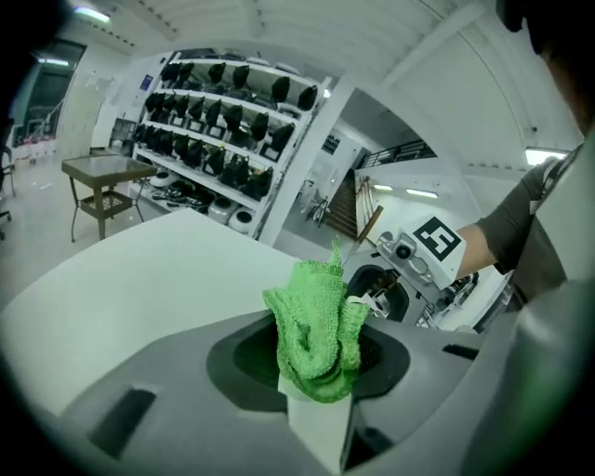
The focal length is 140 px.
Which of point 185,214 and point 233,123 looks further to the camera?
point 233,123

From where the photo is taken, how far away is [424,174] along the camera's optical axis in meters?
2.62

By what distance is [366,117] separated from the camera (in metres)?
5.24

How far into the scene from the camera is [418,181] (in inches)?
132.54

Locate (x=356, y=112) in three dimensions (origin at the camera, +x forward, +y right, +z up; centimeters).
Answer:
(520.4, 256.4, 597.1)

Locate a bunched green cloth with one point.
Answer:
(316, 328)

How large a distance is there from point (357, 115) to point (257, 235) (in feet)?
24.71

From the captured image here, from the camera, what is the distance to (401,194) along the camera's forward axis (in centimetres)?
454.2

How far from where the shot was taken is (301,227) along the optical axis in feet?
8.51

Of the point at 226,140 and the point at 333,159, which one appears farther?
the point at 333,159

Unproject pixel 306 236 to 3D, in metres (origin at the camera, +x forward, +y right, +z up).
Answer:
(2.264, 0.056, 0.012)

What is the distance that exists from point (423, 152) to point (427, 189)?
1096 mm

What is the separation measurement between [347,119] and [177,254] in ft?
27.79

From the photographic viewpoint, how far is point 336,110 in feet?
4.46

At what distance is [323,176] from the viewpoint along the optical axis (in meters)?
6.33

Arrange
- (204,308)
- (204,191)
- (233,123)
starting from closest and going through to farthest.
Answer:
1. (204,308)
2. (233,123)
3. (204,191)

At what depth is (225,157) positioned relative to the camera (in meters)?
1.12

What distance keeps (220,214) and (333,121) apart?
5.707 feet
